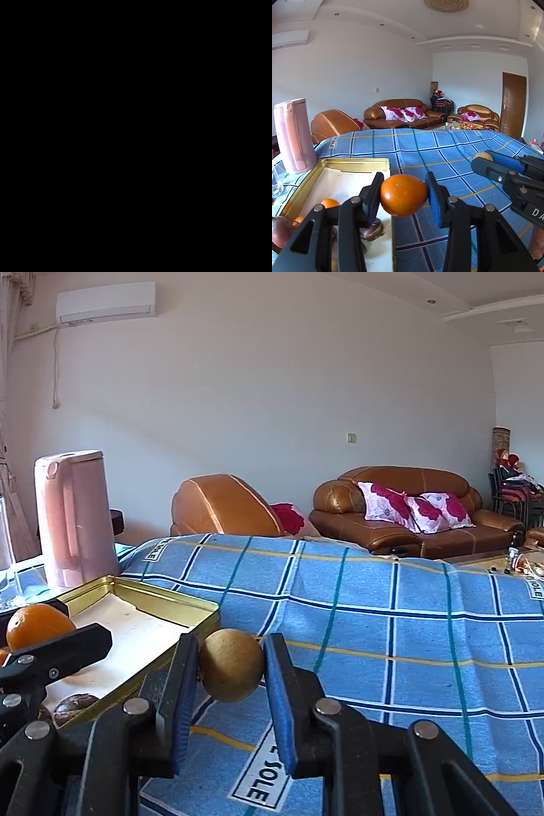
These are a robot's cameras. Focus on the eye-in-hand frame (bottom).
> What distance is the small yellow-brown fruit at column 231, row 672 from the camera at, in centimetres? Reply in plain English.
The range from the camera to the small yellow-brown fruit at column 231, row 672 is 10.4 cm.
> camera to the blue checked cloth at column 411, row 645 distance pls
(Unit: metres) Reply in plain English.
Measured from the camera, the blue checked cloth at column 411, row 645 is 0.343 m away.
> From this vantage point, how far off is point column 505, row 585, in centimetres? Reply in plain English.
Looking through the camera, point column 505, row 585 is about 37.5 cm away.
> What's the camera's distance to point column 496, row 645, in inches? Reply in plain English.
Point column 496, row 645 has a depth from the camera of 12.4 in.
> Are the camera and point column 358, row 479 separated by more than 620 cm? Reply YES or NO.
NO
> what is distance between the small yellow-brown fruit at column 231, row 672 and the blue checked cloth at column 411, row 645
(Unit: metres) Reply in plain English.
The estimated distance from the blue checked cloth at column 411, row 645 to the small yellow-brown fruit at column 231, row 672 is 0.307 m.
